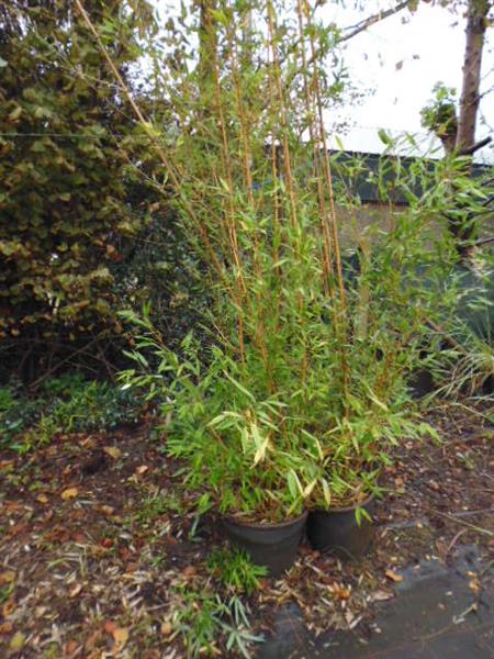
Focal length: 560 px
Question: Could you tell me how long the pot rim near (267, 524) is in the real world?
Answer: 0.32 m

